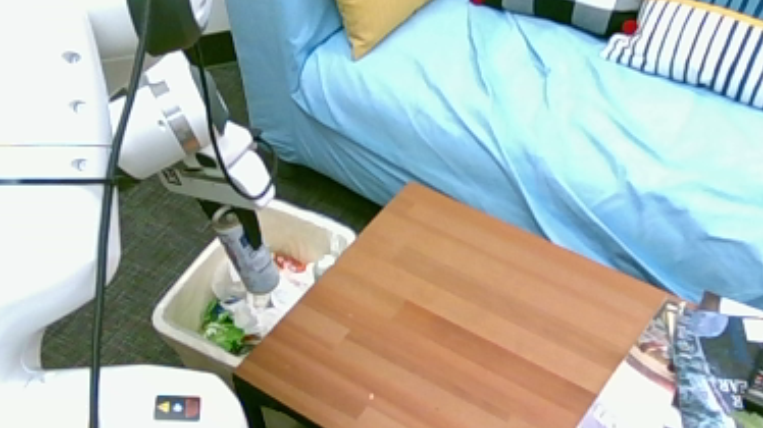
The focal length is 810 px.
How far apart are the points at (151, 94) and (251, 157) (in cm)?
17.3
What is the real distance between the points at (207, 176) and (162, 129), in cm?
18.7
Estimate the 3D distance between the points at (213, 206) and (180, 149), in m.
0.236
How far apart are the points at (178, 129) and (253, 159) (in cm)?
15.0
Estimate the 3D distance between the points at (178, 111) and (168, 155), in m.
0.055
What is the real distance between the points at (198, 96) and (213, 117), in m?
0.028
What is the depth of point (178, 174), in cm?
113.6
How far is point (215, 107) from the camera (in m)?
0.939
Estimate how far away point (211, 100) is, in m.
0.935
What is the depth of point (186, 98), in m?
0.925
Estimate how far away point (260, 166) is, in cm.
106.8
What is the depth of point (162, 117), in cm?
91.9
